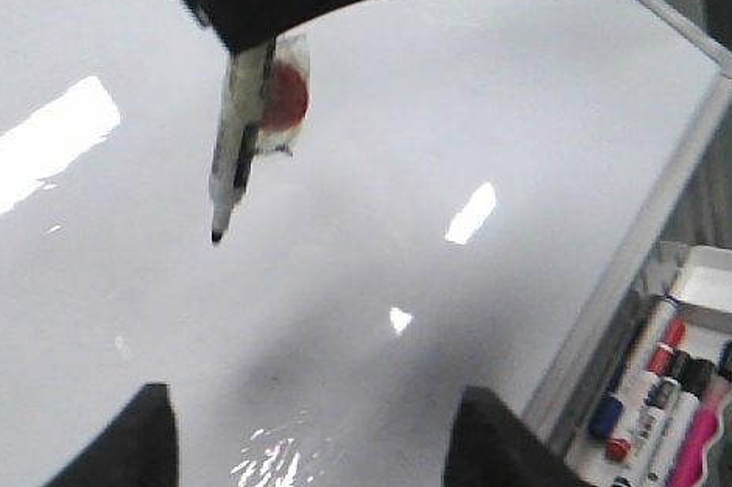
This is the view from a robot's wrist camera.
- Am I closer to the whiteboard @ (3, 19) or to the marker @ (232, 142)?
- the marker
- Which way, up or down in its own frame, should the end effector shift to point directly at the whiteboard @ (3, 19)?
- up
